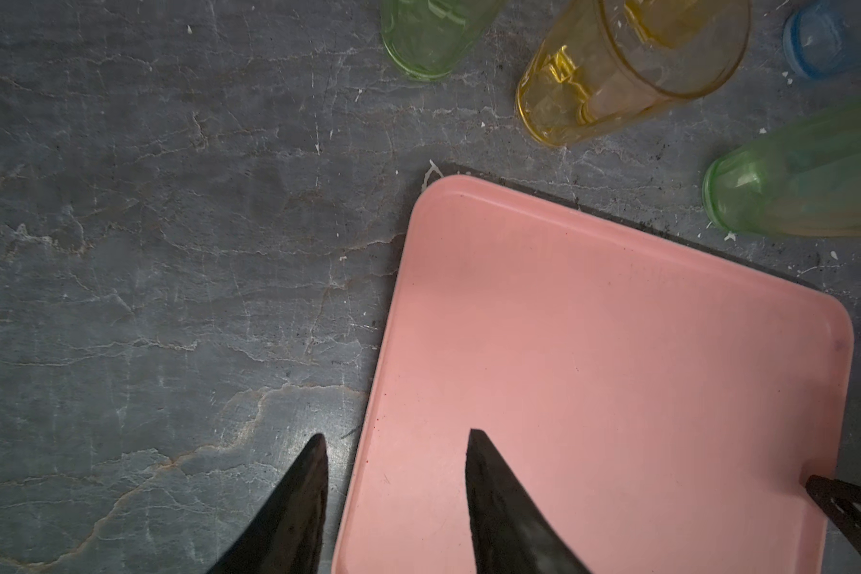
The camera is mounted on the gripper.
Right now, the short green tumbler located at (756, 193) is 29.4 centimetres from the gripper tips.
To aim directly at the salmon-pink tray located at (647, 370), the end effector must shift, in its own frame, down.
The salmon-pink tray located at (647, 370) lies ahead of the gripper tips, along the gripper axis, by 12.3 centimetres.
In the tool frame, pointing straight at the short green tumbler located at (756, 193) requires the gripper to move up.
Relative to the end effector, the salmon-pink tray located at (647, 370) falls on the right.
